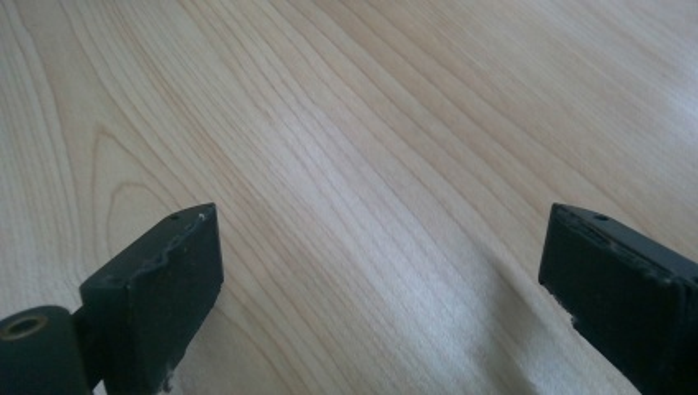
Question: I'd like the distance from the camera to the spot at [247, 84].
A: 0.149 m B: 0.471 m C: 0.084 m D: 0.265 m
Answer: A

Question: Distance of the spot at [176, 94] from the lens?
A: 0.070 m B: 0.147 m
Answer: B

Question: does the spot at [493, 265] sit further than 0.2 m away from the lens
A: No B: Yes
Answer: A

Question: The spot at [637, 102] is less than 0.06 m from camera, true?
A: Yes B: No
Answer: B

